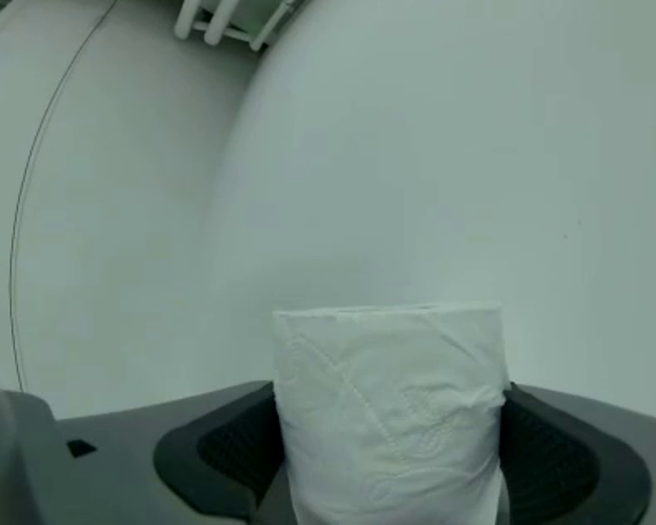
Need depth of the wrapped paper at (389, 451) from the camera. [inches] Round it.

2in, roughly.

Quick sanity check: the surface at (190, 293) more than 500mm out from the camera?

Yes.

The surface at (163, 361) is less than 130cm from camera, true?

Yes.

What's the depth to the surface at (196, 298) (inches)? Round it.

About 34in.

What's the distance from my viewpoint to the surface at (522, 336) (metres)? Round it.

0.09m from the camera.

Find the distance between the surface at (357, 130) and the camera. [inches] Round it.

9in from the camera.

